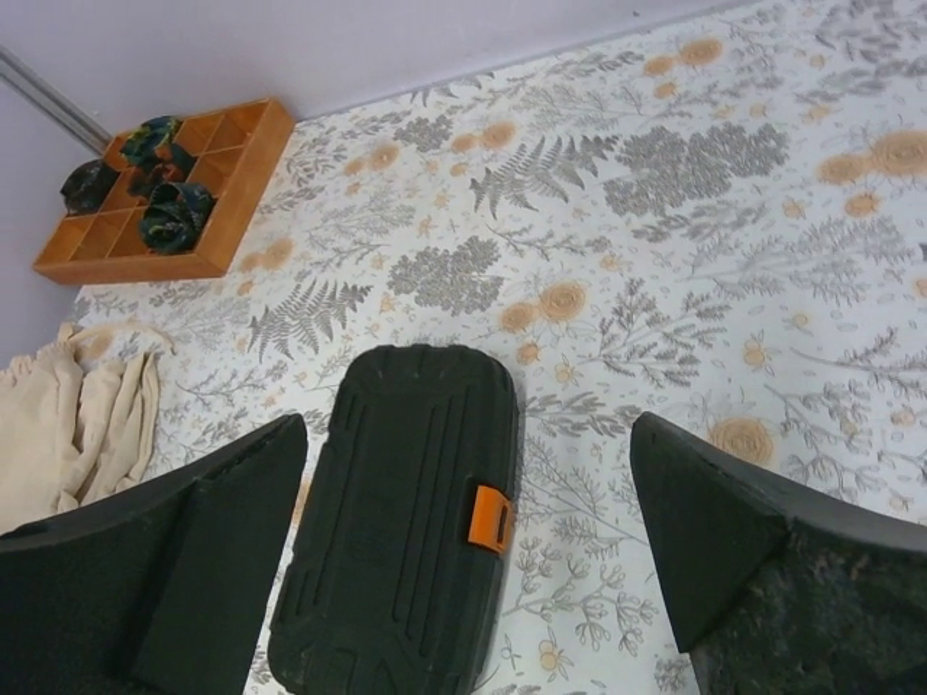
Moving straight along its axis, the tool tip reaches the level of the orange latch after 6.9 centimeters.
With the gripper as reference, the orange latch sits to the right.
